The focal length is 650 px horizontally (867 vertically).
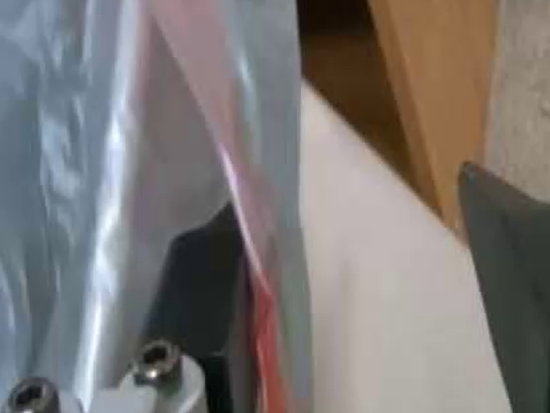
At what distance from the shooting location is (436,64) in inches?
15.45

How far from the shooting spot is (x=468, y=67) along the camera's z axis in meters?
0.474

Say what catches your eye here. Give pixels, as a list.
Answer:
- trash can (397, 367)

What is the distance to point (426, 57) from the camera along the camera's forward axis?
37.4 centimetres

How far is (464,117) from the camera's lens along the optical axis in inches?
18.23

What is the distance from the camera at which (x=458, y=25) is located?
0.447 metres
